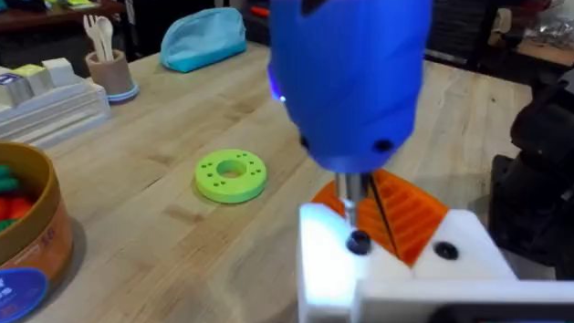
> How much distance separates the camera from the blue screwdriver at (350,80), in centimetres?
8.9 cm
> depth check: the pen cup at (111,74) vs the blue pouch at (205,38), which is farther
The blue pouch
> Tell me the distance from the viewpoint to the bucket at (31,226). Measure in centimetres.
23.6 cm
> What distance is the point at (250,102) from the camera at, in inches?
23.6 in
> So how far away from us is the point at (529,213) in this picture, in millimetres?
400 mm
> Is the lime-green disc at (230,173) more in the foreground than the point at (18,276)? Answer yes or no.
No
